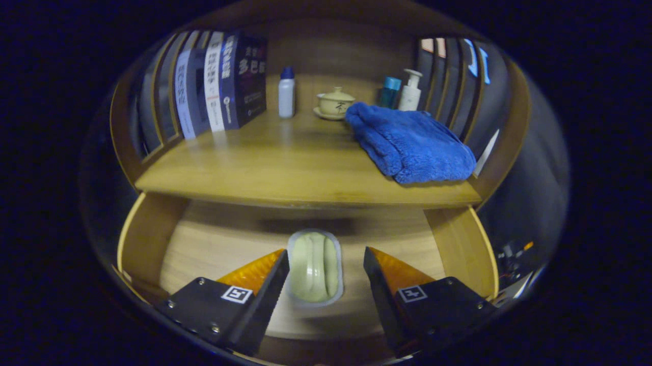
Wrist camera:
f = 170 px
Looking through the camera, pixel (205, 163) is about one hundred seventy-seven millimetres away.
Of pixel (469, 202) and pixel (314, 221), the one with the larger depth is pixel (314, 221).
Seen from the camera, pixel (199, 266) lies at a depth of one hundred seventy-eight millimetres.
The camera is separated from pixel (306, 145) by two hundred twenty-eight millimetres.
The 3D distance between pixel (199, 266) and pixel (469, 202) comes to four hundred twenty-four millimetres.
